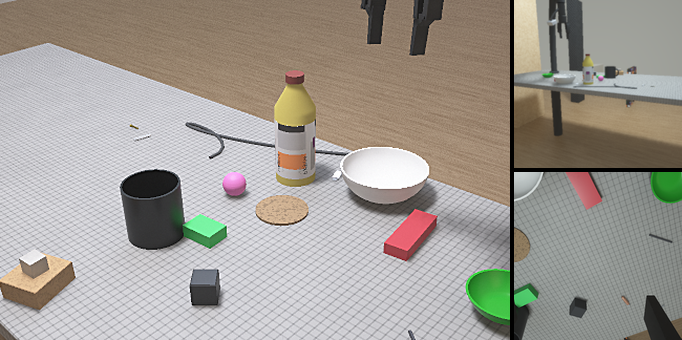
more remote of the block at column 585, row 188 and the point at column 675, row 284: The point at column 675, row 284
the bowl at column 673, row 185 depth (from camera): 37.2 centimetres
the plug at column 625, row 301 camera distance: 50.3 centimetres
